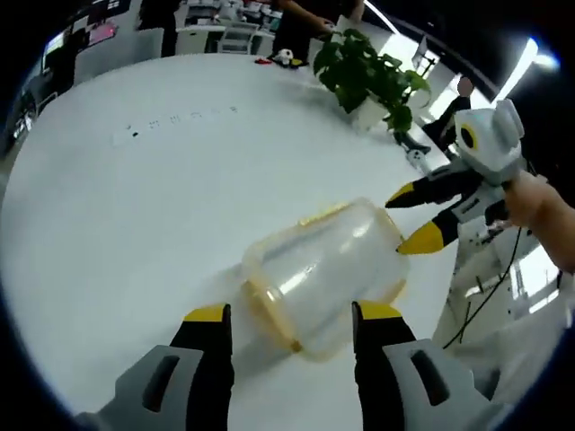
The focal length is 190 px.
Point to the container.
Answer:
(323, 269)

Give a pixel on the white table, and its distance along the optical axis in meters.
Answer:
[135,206], 0.174 meters

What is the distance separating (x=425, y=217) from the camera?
414mm

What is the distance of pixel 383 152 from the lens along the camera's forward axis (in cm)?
50.5

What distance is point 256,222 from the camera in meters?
0.230

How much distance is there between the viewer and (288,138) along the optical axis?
0.349 meters

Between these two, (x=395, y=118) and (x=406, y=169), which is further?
(x=406, y=169)

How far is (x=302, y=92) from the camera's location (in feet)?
1.743

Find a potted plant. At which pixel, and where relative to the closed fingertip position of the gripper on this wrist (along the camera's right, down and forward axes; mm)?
(368, 76), offset (195, -401, 230)

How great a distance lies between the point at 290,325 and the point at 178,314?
113 millimetres

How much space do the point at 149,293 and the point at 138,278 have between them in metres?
0.020

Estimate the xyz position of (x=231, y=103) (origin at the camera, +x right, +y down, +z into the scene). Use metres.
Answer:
(-0.134, -0.249, 0.354)

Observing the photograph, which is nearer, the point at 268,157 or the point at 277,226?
the point at 277,226

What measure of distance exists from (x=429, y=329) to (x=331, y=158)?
39.4cm

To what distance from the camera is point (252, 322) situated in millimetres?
168

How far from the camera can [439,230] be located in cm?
13.7

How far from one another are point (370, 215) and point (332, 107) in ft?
1.632

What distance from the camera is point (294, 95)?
493 millimetres

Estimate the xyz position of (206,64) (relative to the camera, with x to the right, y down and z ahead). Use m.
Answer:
(-0.308, -0.547, 0.467)

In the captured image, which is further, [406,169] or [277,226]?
[406,169]
